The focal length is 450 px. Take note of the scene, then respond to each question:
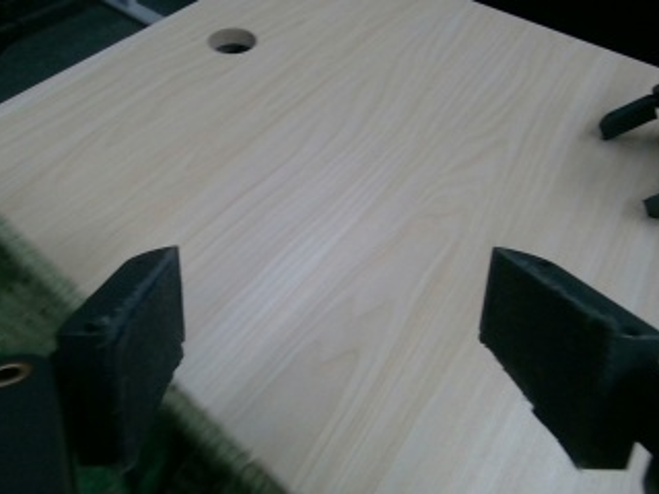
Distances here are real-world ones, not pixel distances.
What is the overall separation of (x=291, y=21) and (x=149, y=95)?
0.188 meters

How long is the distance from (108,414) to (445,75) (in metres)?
0.454

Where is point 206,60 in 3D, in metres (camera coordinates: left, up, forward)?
(0.120, 0.182, 0.426)

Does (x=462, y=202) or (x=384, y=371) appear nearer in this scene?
(x=384, y=371)

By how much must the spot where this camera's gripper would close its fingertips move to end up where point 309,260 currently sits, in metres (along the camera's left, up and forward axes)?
(0.015, -0.003, 0.187)

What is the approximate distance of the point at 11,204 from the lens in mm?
303

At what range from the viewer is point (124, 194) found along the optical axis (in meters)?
0.318

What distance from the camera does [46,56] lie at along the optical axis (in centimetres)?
150.6

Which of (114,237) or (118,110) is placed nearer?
(114,237)

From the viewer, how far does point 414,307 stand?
28.8cm

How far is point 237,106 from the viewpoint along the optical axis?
390 millimetres

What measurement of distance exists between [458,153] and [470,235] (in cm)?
8.7

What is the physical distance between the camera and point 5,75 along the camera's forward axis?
143.1 cm

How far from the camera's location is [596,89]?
1.497 ft

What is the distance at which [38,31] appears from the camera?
5.217 ft

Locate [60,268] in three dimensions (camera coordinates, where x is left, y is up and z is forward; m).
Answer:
(0.176, -0.014, 0.277)

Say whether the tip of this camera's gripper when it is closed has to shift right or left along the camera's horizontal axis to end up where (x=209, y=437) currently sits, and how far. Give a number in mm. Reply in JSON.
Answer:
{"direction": "left", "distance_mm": 34}

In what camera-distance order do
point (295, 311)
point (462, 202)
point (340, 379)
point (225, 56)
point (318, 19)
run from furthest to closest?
point (318, 19) > point (225, 56) > point (462, 202) > point (295, 311) > point (340, 379)

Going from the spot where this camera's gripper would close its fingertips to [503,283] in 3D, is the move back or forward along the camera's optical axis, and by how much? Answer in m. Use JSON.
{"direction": "back", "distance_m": 0.017}

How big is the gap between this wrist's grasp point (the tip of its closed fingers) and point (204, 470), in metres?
0.156

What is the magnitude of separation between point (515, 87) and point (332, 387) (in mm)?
352

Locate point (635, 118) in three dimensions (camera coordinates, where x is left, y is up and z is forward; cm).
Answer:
(-25.4, 10.7, 39.1)

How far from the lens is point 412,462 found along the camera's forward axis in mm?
235

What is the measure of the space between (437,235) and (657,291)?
0.490 feet

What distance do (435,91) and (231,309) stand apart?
0.290 metres

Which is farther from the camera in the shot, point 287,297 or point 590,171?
point 590,171

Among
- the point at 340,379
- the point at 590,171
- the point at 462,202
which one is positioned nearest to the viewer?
the point at 340,379
